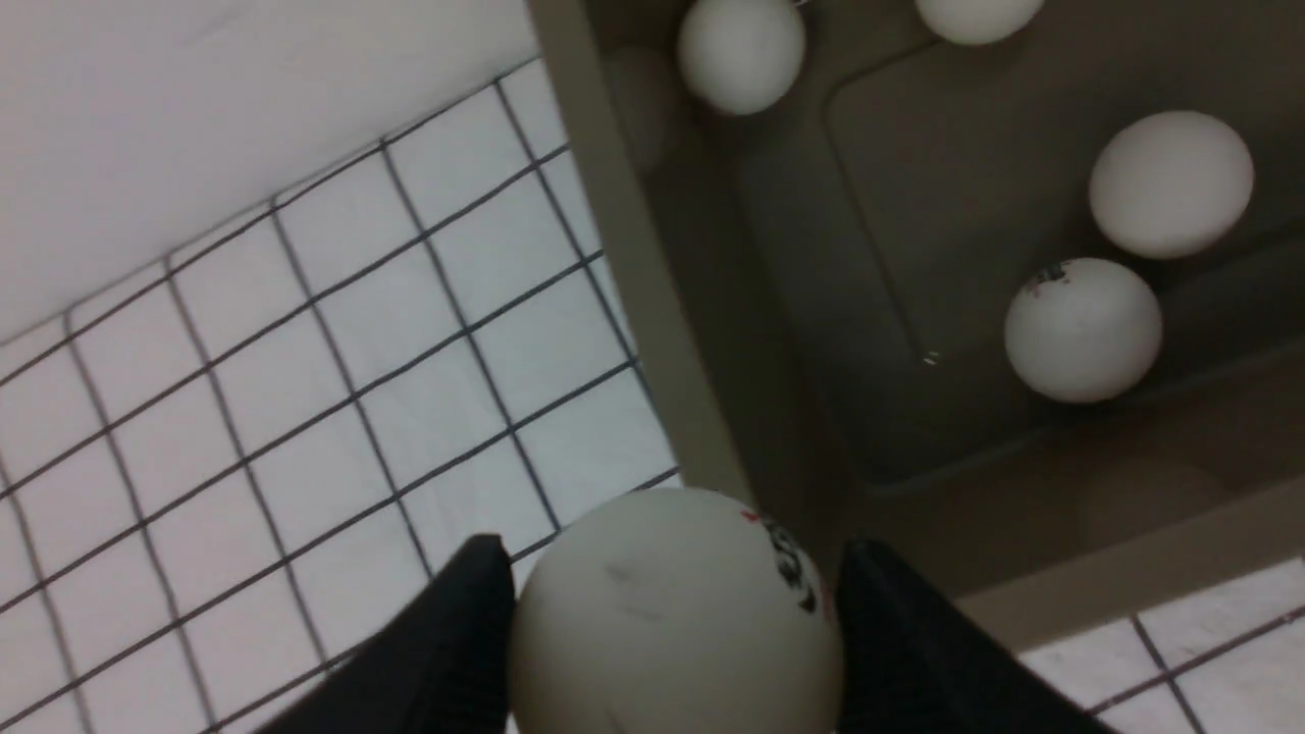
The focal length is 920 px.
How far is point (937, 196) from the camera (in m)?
0.306
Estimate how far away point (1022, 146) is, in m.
0.302
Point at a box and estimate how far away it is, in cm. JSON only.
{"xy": [831, 238], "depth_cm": 31.0}
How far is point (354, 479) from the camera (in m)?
0.337
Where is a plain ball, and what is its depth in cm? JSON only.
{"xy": [1170, 185], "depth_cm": 25.8}
